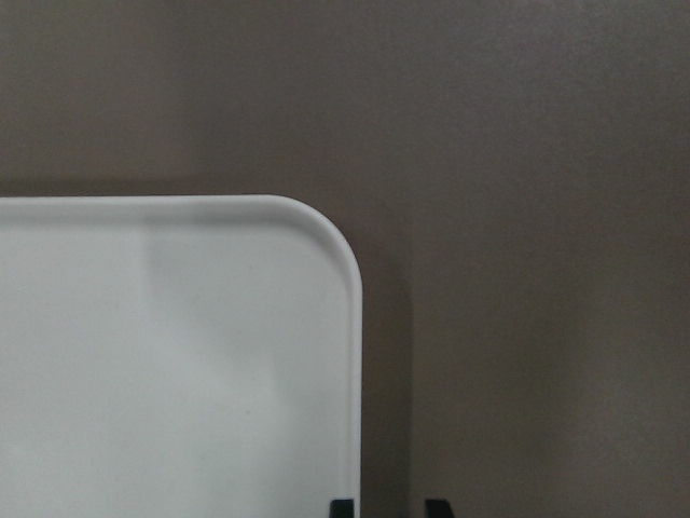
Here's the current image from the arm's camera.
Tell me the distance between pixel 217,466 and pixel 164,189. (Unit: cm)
11.0 cm

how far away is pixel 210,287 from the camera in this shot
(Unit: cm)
19.1 cm

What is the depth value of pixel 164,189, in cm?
20.1 cm

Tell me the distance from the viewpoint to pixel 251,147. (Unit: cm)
19.3 cm

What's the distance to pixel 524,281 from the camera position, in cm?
17.6 cm

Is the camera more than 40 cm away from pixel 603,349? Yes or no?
no

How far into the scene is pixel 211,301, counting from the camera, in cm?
19.1 cm

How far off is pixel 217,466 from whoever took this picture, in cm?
18.8 cm

